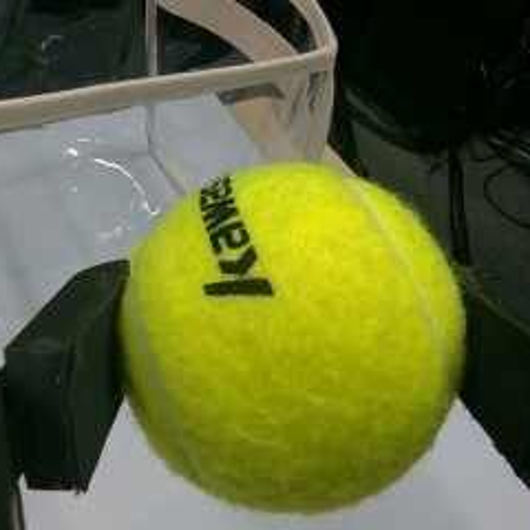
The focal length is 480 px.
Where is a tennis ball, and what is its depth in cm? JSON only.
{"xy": [294, 325], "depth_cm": 6.9}
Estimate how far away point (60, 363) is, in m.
0.067
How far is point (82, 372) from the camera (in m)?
0.071
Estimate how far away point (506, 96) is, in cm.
164.7
